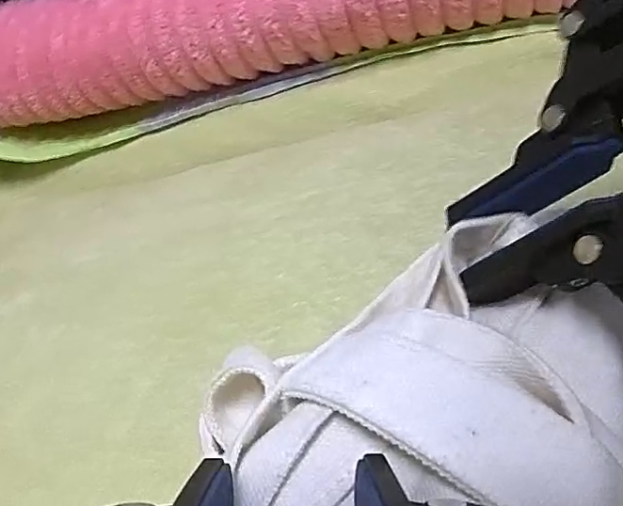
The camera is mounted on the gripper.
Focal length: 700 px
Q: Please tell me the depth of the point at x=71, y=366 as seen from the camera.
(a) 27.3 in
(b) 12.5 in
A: b
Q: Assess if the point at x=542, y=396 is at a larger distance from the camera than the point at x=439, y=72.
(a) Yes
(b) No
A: b
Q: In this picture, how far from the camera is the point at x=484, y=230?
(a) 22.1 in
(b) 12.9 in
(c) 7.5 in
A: c
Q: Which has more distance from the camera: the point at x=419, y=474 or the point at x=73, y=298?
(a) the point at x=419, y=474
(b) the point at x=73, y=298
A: b
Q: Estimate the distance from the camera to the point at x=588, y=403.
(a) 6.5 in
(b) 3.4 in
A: a
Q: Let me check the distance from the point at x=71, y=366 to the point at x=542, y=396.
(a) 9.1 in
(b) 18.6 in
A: a
